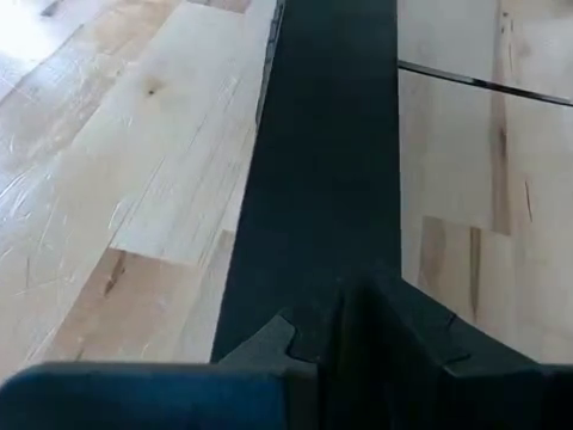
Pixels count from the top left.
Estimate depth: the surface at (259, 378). about 3.4 cm
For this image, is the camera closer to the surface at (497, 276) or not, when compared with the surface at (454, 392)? no
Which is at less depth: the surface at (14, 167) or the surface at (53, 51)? the surface at (14, 167)
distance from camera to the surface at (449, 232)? about 14.4 cm
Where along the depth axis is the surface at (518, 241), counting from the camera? about 14.3 cm
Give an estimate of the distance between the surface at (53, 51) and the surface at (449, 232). about 19.3 cm
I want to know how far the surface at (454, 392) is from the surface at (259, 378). about 3.4 cm
